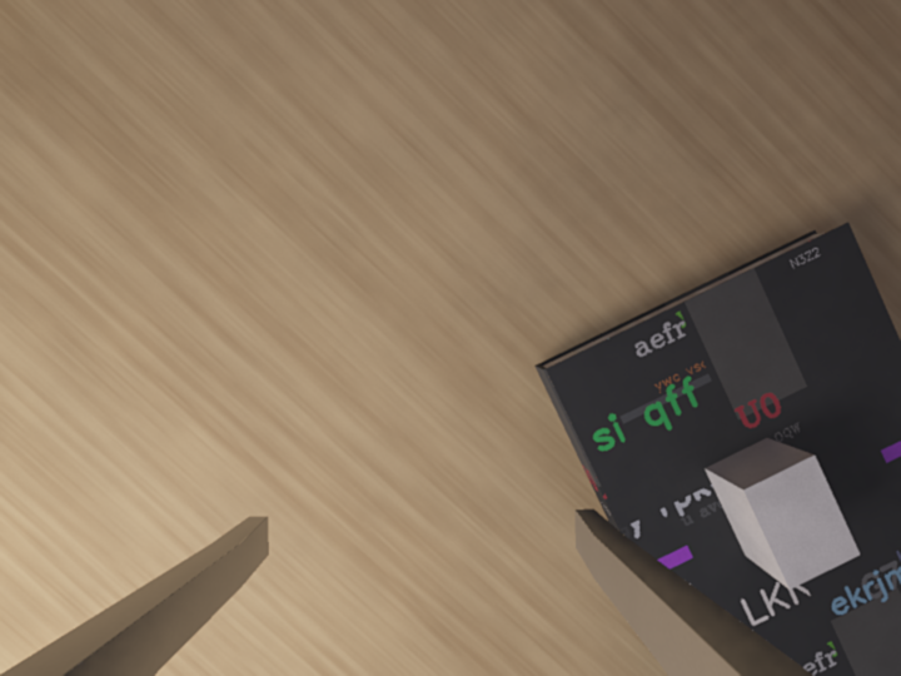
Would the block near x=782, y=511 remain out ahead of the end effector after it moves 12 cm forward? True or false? False.
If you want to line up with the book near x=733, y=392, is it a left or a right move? Right.
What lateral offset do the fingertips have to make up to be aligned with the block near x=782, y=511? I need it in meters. 0.144 m right.
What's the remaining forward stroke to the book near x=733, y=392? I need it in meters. 0.084 m.
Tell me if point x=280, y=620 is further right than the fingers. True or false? False.
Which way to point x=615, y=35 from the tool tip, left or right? Right.
